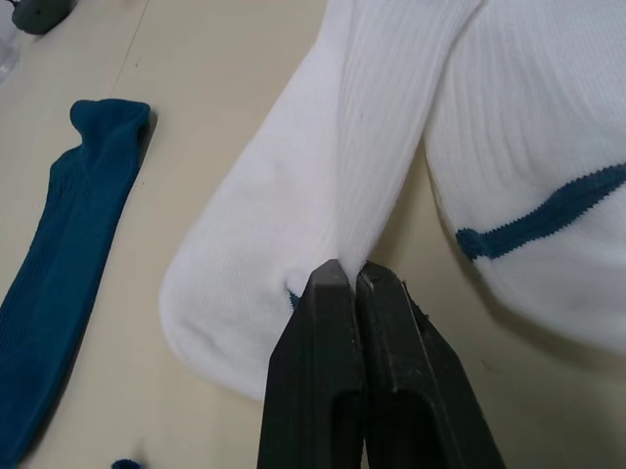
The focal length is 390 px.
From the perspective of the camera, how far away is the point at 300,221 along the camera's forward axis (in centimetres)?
11.5

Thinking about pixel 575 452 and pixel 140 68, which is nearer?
pixel 575 452

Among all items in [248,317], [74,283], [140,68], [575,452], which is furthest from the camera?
[140,68]

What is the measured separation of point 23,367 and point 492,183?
249 millimetres

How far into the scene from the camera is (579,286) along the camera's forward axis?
8.2 cm

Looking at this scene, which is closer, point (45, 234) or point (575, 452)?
point (575, 452)

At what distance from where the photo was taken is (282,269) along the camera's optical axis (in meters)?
0.113

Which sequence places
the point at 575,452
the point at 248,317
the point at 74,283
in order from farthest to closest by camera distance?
the point at 74,283, the point at 248,317, the point at 575,452

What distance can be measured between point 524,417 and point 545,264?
34mm

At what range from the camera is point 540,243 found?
0.086 meters

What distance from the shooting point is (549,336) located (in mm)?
84

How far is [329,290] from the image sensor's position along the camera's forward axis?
7.4 centimetres

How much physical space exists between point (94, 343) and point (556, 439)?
19.9 centimetres

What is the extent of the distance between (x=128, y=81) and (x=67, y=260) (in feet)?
0.566

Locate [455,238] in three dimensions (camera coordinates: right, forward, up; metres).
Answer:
(0.036, 0.099, -0.002)

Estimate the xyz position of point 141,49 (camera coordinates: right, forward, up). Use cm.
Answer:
(-15.4, 34.3, 16.3)

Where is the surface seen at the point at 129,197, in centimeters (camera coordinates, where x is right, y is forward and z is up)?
(-11.4, 23.9, 2.1)

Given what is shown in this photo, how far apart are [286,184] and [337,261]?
49mm

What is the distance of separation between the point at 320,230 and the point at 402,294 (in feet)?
0.132

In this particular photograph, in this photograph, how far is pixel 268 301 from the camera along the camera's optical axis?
111 mm

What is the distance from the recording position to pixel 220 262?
0.127 meters

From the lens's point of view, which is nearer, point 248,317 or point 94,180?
point 248,317

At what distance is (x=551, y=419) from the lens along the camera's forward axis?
3.15 inches
